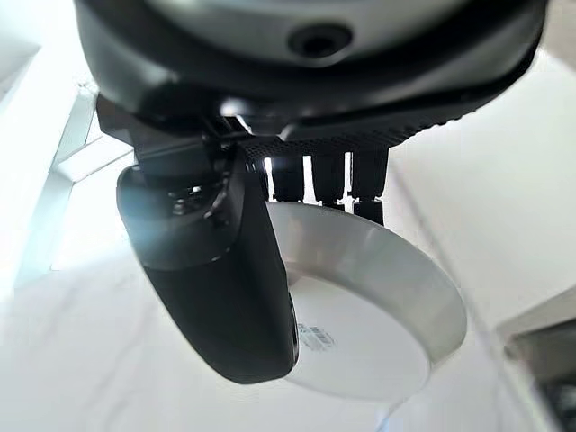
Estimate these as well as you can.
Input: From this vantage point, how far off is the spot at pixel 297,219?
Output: 130 millimeters
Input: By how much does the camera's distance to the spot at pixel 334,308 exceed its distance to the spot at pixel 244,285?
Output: 74 millimeters
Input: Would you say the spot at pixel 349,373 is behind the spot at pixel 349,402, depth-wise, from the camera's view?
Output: no
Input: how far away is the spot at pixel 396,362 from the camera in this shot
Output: 149 millimeters
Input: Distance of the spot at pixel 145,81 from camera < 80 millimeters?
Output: yes
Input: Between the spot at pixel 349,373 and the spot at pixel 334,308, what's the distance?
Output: 69 millimeters
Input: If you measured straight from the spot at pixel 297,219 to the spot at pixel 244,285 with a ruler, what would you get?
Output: 71 millimeters
